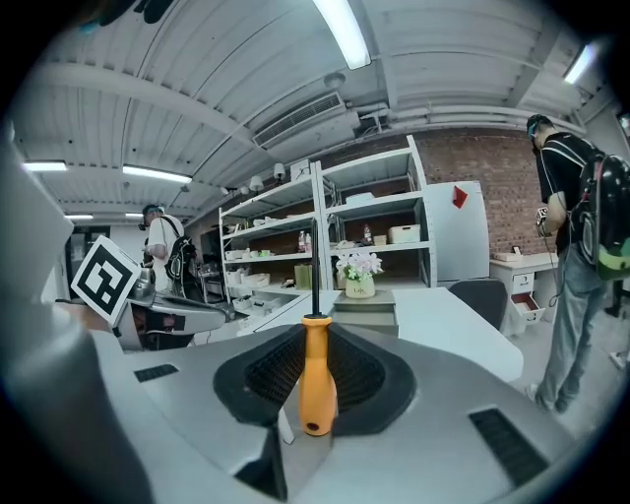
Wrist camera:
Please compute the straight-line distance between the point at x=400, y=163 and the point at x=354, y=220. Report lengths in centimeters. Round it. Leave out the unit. 83
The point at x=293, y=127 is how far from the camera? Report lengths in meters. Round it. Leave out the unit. 1.43
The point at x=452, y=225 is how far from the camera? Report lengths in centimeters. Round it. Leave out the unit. 92
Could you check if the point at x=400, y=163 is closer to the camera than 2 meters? yes
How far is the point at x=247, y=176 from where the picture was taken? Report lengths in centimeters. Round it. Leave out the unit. 280
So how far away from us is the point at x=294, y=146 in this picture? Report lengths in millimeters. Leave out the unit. 1747
